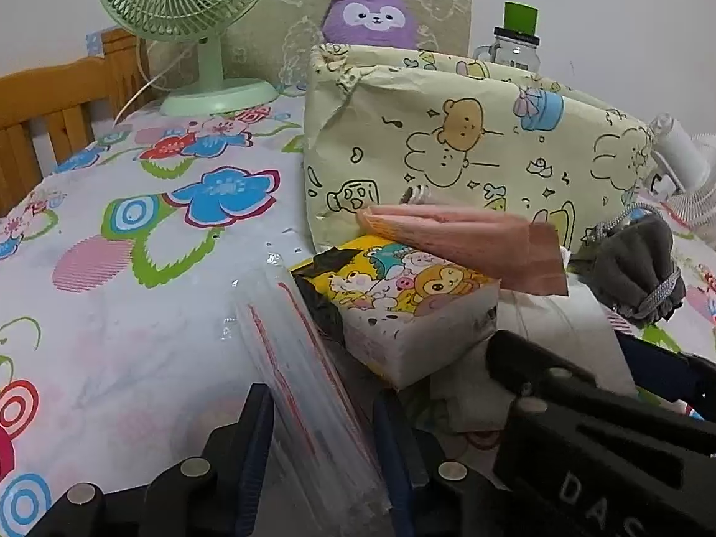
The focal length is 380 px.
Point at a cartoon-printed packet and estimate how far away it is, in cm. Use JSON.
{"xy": [410, 308], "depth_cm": 11.9}
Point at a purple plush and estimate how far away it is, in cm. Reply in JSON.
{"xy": [372, 16], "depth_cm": 44.3}
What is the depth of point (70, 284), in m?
0.189
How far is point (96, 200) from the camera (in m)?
0.266
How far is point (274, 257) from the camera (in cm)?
20.4
